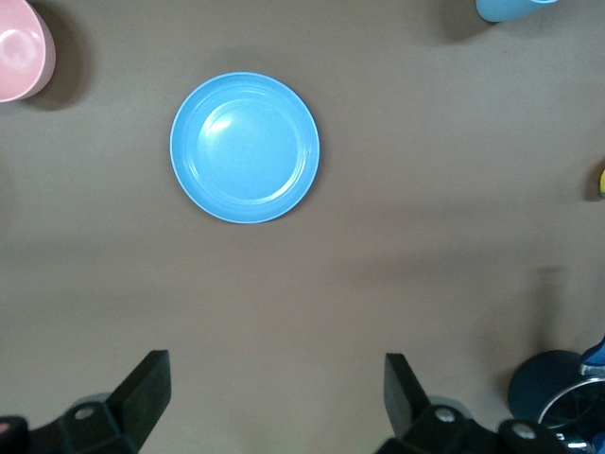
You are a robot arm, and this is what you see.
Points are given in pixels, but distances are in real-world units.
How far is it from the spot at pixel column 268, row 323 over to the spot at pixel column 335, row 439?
The spot at pixel column 268, row 323 and the spot at pixel column 335, row 439 are 24.4 cm apart.
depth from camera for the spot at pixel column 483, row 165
The distance from the camera to the spot at pixel column 483, row 165 is 52.7 cm.
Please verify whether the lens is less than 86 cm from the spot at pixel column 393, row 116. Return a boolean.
true
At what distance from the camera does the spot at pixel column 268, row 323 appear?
The camera sees the spot at pixel column 268, row 323 at a depth of 57.1 cm.
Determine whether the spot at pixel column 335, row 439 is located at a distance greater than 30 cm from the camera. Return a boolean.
true
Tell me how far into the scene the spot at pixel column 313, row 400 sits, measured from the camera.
The spot at pixel column 313, row 400 has a depth from the camera of 60.4 cm.
